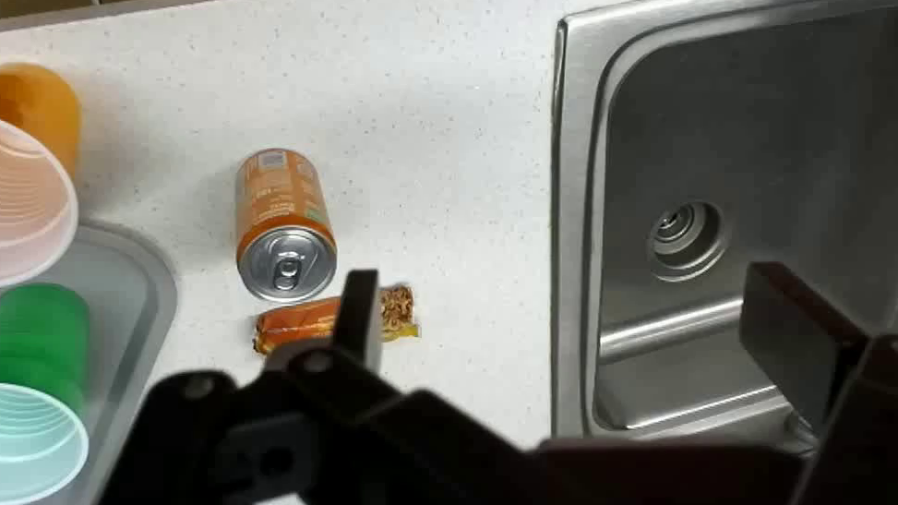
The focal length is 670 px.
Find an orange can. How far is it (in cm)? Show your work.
Location: (285, 215)
Opposite edges: (236, 225), (330, 225)
Span in the image = 330 − 236 = 94 px
Physical span ≈ 5.3 cm
Depth = focal length × physical span ÷ span in the image = 670 × 5.3 ÷ 94 = 37.8 cm
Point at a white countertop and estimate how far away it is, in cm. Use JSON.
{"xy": [439, 124], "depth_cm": 47.7}
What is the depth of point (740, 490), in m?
0.084
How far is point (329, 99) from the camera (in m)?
0.448
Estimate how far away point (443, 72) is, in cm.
45.9
